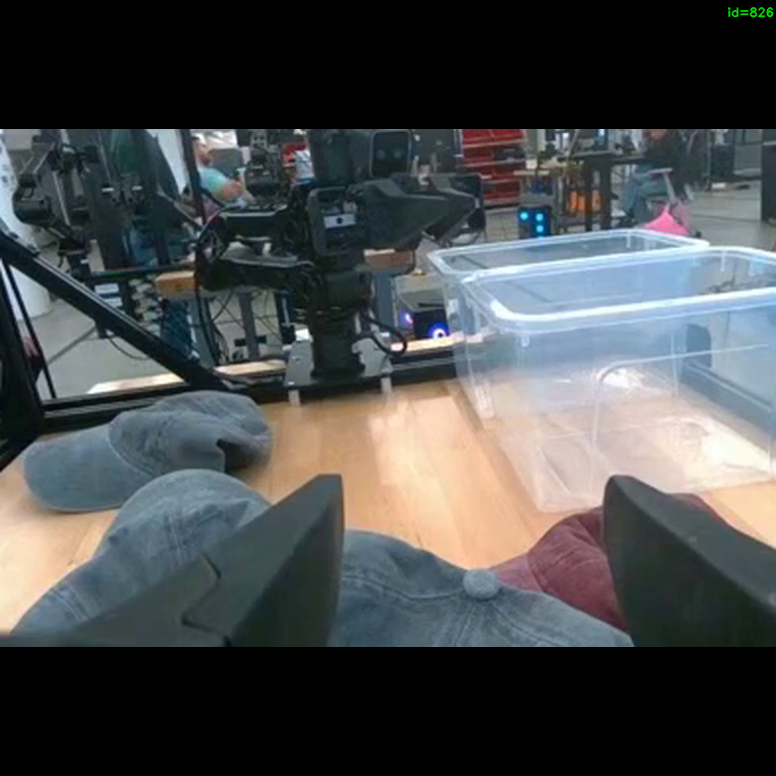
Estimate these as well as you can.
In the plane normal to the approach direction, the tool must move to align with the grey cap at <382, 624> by 2.6 centimeters left and 11.5 centimeters down.
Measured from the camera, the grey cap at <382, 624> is 25.3 centimeters away.
